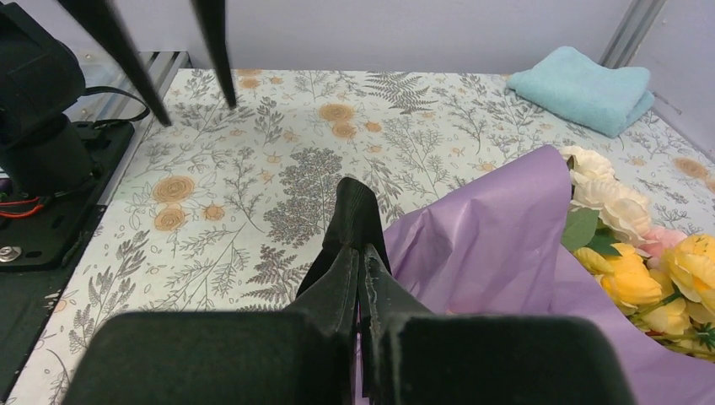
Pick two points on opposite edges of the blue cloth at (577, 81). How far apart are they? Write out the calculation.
Physical size ≈ 16.6 cm
Endpoints: (535, 65), (647, 110)
Size in pixels = √((647 - 535)² + (110 - 65)²) = 121 px
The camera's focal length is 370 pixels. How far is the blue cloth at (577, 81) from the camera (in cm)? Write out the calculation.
Distance = focal length × physical size / size in pixels = 370 × 16.6 / 121 = 50.8 cm
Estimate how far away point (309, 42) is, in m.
0.572
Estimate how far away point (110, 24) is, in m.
0.142
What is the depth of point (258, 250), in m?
0.319
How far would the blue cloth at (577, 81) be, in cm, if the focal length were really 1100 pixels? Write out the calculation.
Distance = focal length × physical size / size in pixels = 1100 × 16.6 / 121 = 150.9 cm
